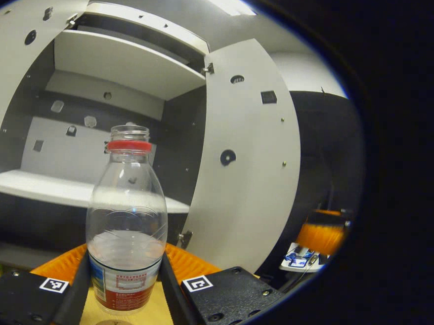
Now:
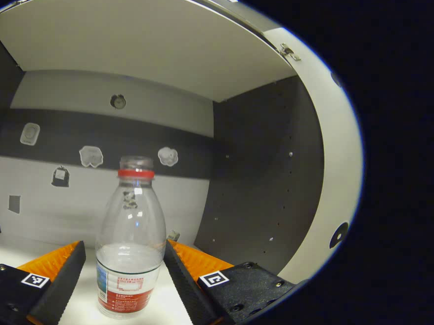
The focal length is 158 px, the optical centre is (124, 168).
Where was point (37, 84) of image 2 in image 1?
[63, 79]
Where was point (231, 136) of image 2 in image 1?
[172, 118]
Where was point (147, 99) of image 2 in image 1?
[125, 95]
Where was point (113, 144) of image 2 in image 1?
[103, 117]
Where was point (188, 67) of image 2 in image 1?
[150, 80]
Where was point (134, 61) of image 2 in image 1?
[122, 75]
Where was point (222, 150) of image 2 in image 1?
[167, 126]
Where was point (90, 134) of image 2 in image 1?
[91, 111]
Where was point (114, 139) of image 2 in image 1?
[104, 115]
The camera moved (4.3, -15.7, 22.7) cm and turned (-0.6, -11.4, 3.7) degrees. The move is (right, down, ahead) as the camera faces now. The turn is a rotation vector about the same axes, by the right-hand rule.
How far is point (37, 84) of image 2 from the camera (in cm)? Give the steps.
In image 1: (63, 79)
Lens distortion: too large to triangulate
Estimated depth ≈ 27.4 cm
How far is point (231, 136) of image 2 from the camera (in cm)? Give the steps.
In image 1: (172, 118)
Lens distortion: too large to triangulate
Estimated depth ≈ 27.8 cm
